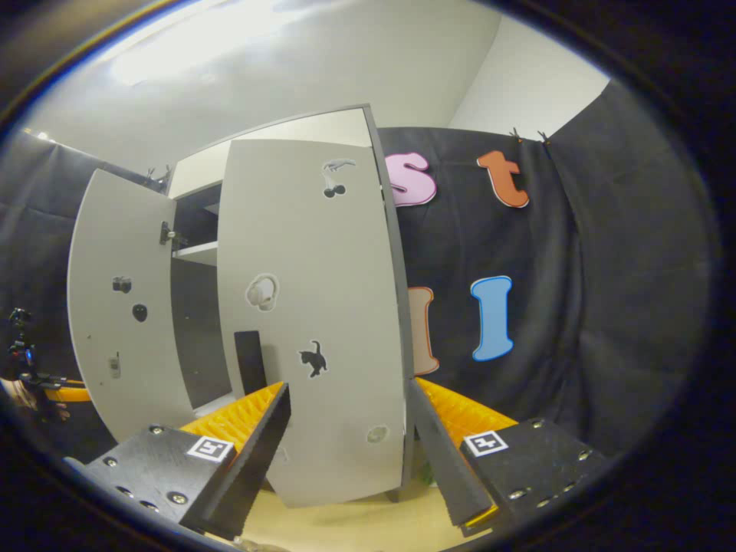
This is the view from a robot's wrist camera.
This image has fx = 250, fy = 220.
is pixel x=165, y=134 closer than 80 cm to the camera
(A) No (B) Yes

A

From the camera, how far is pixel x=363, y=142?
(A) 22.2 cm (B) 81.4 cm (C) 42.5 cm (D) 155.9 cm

C

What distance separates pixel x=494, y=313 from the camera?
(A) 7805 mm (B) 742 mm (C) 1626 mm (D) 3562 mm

B

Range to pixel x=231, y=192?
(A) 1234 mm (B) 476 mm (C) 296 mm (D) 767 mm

C

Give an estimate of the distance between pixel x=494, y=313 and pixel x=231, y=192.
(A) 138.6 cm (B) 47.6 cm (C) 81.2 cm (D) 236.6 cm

C

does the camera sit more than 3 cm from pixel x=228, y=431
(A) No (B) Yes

B

